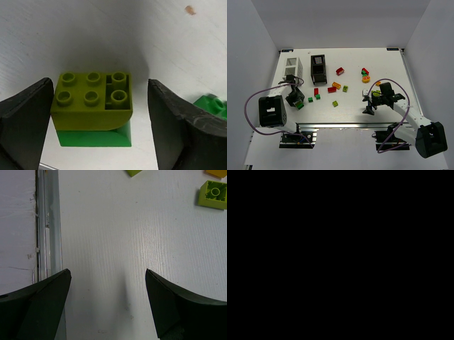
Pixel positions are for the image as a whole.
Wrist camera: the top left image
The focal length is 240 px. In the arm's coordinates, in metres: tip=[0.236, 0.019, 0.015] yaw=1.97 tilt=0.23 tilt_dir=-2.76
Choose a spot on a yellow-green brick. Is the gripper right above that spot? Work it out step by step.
Yellow-green brick: pixel (93, 101)
Going straight down, the gripper lands at: (99, 84)
Error right in the picture ≈ -0.002 m
Error up in the picture ≈ 0.007 m, ignoring height (the point only appears below the landing spot because of the viewpoint)
Picture right, in the arm's axes = (cos(yaw), sin(yaw)) = (cos(1.97), sin(1.97)) = (-0.389, 0.921)
Picture up, in the arm's axes = (-sin(yaw), cos(yaw)) = (-0.921, -0.389)
Move = error right * picture right + error up * picture up = -0.002 * (-0.389, 0.921) + 0.007 * (-0.921, -0.389) = (-0.006, -0.005) m
Goal = tip + move = (0.236, 0.019) + (-0.006, -0.005) = (0.230, 0.014) m
Length of the move = sqrt((-0.006)^2 + (-0.005)^2) = 0.008 m
Lined up (within 0.02 m)? 0.008 < 0.02, so yes
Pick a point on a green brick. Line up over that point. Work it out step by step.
Green brick: pixel (94, 138)
Going straight down, the gripper lands at: (99, 84)
Error right in the picture ≈ -0.003 m
Error up in the picture ≈ -0.025 m
Picture right, in the arm's axes = (cos(yaw), sin(yaw)) = (cos(1.97), sin(1.97)) = (-0.389, 0.921)
Picture up, in the arm's axes = (-sin(yaw), cos(yaw)) = (-0.921, -0.389)
Move = error right * picture right + error up * picture up = -0.003 * (-0.389, 0.921) + (-0.025) * (-0.921, -0.389) = (0.024, 0.007) m
Goal = tip + move = (0.236, 0.019) + (0.024, 0.007) = (0.260, 0.026) m
Length of the move = sqrt(0.024^2 + 0.007^2) = 0.025 m
Lined up before the move (within 0.02 m)? 0.025 >= 0.02, so no
